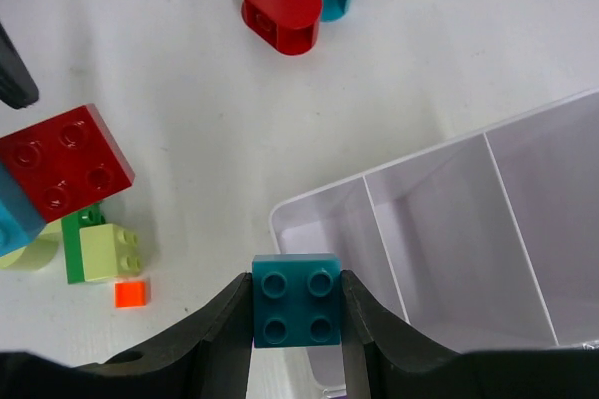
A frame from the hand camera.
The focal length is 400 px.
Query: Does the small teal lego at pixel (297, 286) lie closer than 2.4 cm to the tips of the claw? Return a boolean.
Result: True
